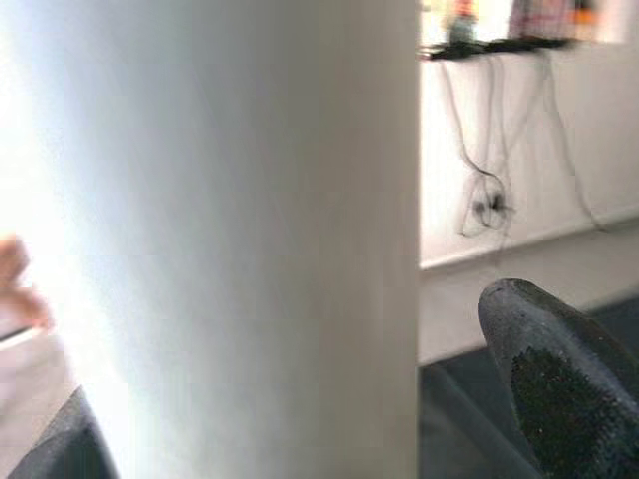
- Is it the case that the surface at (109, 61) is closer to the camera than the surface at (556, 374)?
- Yes
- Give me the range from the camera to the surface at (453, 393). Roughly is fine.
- 246 mm
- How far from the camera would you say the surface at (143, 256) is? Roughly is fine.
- 48 mm
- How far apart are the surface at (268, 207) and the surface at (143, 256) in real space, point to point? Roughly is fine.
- 16 mm
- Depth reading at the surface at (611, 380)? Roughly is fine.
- 58 mm
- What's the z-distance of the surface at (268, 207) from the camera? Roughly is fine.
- 46 mm
